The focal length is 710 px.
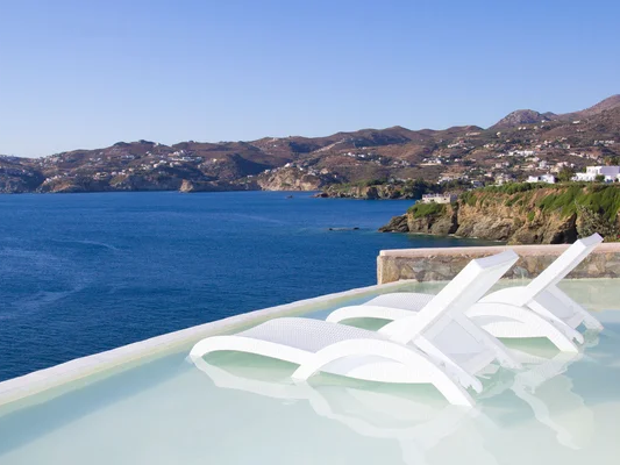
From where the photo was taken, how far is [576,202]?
44743 millimetres

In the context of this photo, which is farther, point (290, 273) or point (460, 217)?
point (460, 217)

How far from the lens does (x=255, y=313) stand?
663 cm

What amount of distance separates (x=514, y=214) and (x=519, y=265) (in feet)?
143

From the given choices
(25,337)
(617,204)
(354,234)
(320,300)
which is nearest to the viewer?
(320,300)

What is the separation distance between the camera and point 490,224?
172 feet

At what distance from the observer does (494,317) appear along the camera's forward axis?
589cm

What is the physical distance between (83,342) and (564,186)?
38.6 metres

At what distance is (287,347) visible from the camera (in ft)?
15.9

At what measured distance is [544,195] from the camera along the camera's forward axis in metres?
49.1

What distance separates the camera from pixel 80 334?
68.6ft

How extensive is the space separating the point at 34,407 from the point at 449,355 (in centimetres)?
270

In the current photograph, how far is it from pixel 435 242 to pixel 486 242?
12.2ft

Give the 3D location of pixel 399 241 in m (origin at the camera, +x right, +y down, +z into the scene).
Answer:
(6.52, 0.64, 51.29)

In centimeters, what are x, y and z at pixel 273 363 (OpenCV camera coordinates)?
(-27, 99, 535)

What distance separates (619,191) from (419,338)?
43753 mm

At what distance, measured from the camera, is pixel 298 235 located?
5513 cm

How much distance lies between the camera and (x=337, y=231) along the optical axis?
190 feet

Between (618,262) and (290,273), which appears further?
(290,273)

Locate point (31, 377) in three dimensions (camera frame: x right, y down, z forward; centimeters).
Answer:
(-182, 95, 463)

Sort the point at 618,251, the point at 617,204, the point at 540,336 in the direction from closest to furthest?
the point at 540,336 < the point at 618,251 < the point at 617,204

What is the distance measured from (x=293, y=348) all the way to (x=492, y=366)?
154 cm

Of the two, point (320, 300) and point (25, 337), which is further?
point (25, 337)
